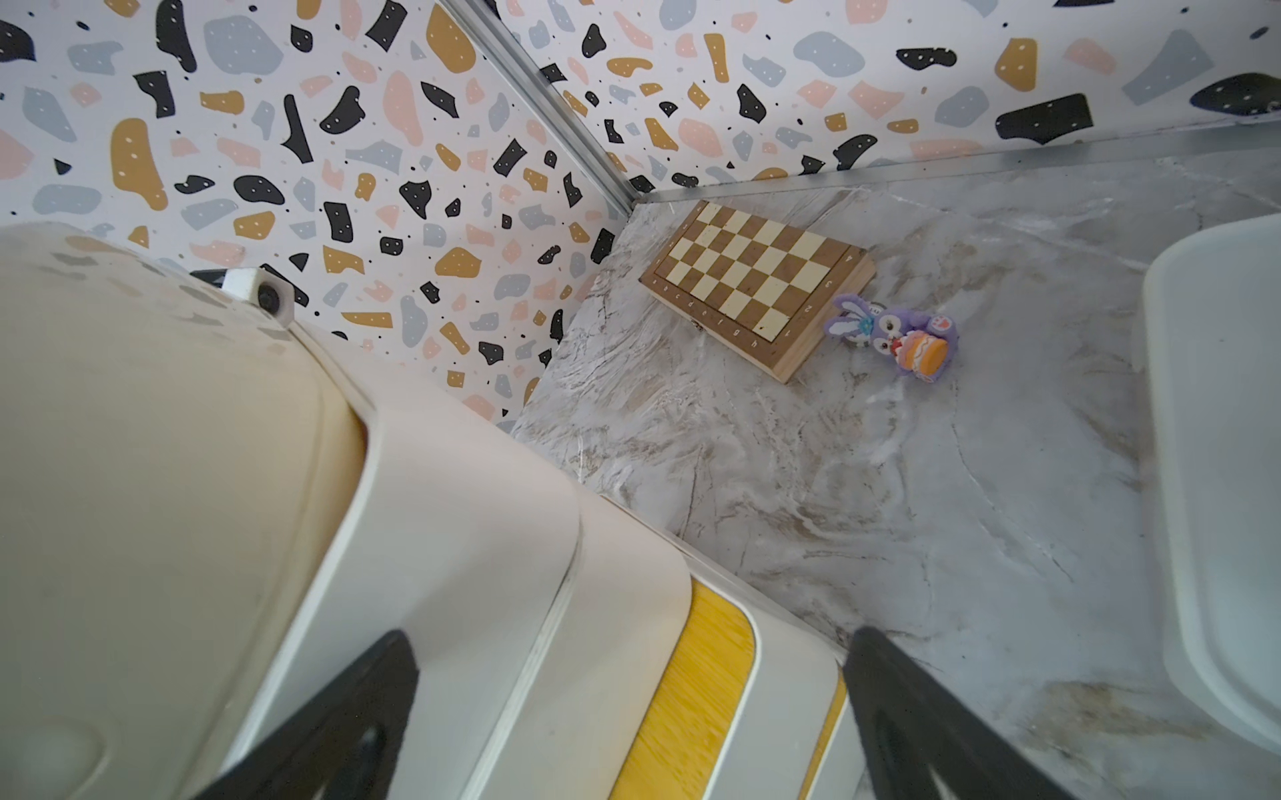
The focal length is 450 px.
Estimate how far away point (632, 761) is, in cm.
15.1
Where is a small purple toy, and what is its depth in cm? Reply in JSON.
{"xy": [918, 337], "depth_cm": 30.4}
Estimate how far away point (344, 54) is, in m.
0.510
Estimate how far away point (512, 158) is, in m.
0.643
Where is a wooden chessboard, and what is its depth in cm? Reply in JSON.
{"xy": [744, 273], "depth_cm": 44.4}
